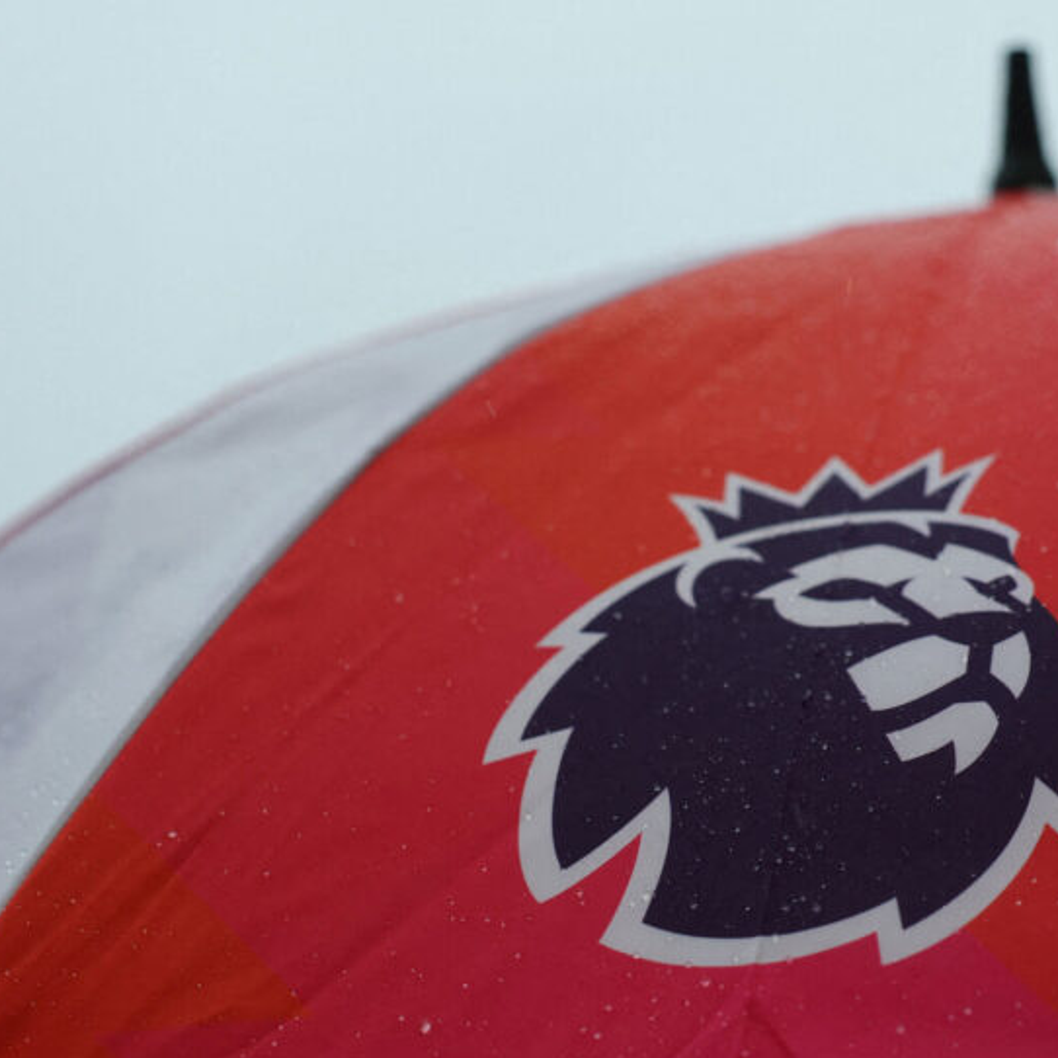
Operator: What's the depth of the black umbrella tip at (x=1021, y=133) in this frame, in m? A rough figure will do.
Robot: 0.65
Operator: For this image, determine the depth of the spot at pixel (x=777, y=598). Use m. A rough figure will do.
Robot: 0.39
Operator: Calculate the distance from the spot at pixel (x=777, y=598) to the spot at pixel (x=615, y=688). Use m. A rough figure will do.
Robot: 0.04
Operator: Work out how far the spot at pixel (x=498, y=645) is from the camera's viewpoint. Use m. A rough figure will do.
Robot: 0.39
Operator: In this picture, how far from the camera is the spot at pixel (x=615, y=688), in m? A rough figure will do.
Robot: 0.37
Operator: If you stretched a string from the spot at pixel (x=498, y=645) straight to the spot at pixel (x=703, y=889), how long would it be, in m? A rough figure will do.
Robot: 0.09
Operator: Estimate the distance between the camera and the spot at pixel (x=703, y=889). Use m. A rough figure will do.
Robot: 0.33
